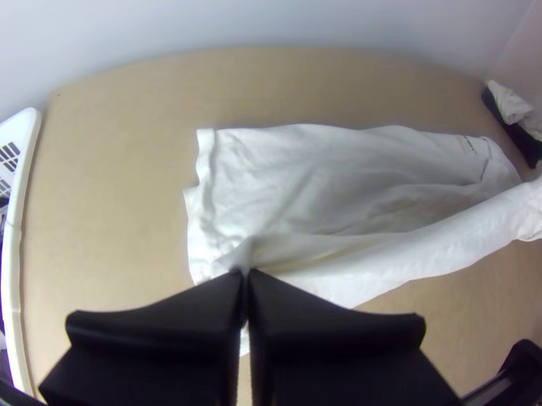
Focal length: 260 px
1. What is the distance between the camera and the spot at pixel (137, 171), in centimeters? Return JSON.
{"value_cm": 26.7}
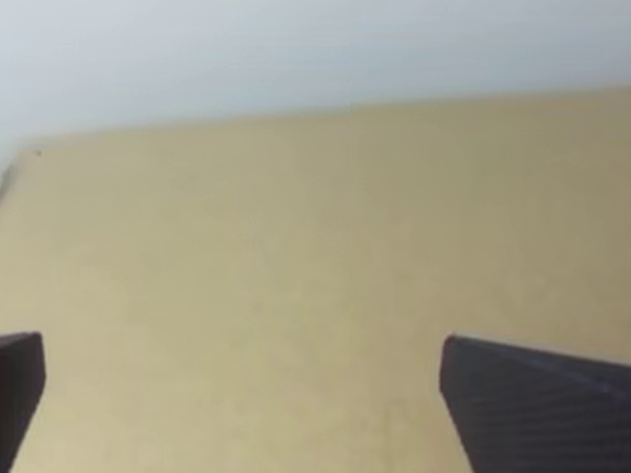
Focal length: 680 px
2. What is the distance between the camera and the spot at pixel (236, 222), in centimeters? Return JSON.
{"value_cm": 44.4}
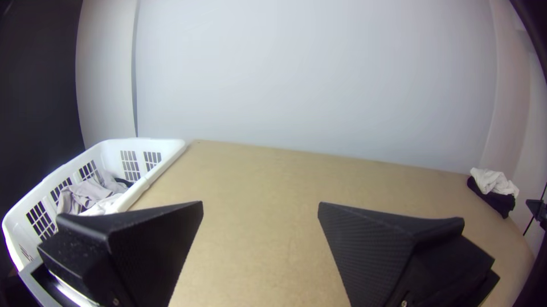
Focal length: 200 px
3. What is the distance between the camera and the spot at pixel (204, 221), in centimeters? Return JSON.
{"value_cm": 28.9}
